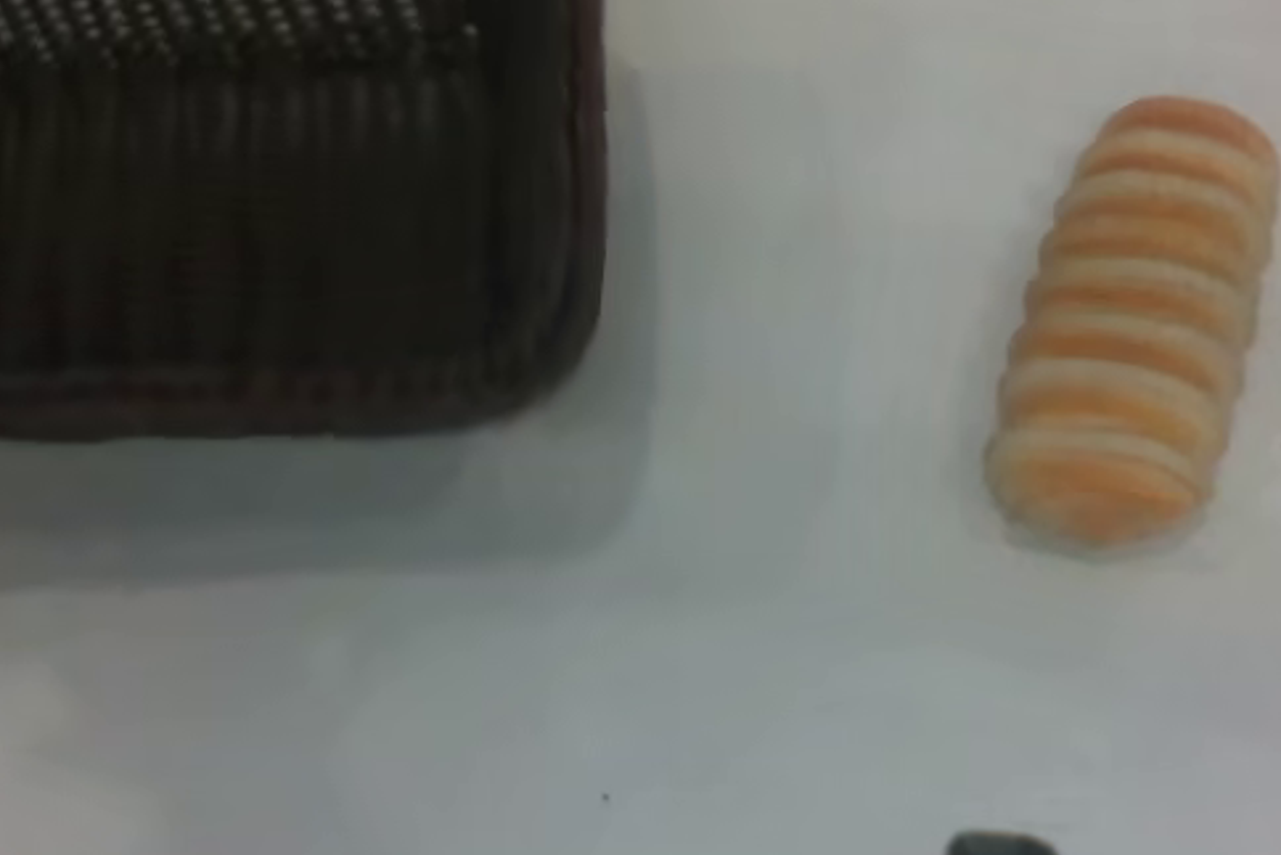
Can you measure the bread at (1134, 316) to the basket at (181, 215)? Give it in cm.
30.5 cm or so.

